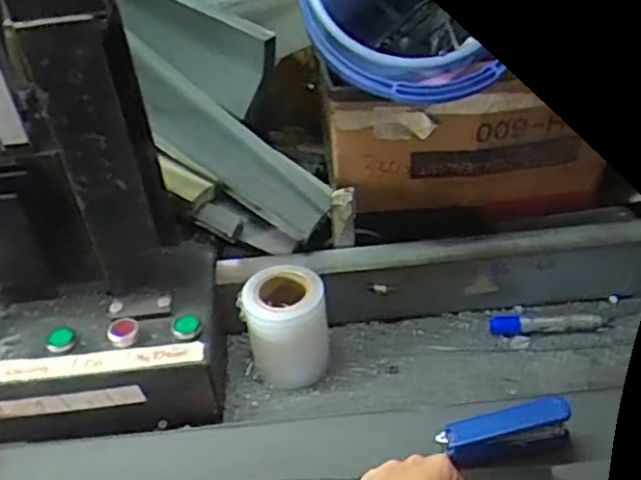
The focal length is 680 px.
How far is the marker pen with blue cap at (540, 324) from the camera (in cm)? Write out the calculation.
Opposite edges: (489, 325), (603, 325)
Real size ≈ 12.1 cm
Apparent size = 603 - 489 = 114 px
Depth = focal length * real size / apparent size = 680 * 12.1 / 114 = 72.2 cm
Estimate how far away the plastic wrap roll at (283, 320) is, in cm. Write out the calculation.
Opposite edges: (283, 265), (283, 389)
Real size ≈ 12.8 cm
Apparent size = 389 - 265 = 124 px
Depth = focal length * real size / apparent size = 680 * 12.8 / 124 = 70.2 cm
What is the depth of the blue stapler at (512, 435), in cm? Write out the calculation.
Opposite edges: (435, 442), (571, 408)
Real size ≈ 11.8 cm
Apparent size = sqrt((571 - 435)^2 + (442 - 408)^2) = 140 px
Depth = focal length * real size / apparent size = 680 * 11.8 / 140 = 57.3 cm
